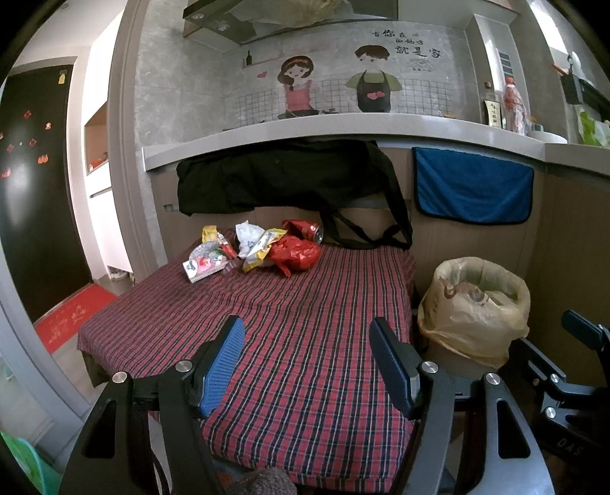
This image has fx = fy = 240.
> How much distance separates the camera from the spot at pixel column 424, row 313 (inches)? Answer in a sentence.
In this image, the depth of the spot at pixel column 424, row 313 is roughly 15.8 in.
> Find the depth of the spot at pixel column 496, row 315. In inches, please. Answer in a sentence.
The spot at pixel column 496, row 315 lies at roughly 11.0 in from the camera.
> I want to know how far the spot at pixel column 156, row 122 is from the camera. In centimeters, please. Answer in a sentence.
The camera is separated from the spot at pixel column 156, row 122 by 72.0 cm.
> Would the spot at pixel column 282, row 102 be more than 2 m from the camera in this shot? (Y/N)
N
